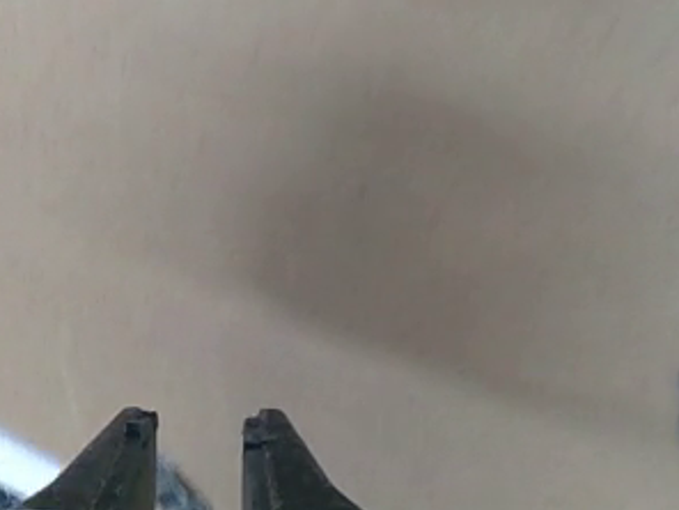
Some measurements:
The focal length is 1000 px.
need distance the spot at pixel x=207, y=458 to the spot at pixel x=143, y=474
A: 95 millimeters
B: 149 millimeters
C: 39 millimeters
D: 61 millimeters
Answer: D
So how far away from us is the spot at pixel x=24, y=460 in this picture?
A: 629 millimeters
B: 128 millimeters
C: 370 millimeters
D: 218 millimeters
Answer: D
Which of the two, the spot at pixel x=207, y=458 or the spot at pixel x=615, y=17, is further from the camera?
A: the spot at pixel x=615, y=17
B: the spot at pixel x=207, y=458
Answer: B
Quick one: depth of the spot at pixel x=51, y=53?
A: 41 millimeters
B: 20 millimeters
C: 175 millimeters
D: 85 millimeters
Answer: C
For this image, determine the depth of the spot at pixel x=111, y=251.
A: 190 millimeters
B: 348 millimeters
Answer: A
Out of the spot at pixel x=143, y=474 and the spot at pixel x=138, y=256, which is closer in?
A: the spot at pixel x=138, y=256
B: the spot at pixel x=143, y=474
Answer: B
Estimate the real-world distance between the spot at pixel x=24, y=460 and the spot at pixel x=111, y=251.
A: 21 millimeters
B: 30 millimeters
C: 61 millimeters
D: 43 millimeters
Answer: C
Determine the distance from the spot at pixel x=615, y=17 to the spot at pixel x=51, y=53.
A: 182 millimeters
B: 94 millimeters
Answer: B
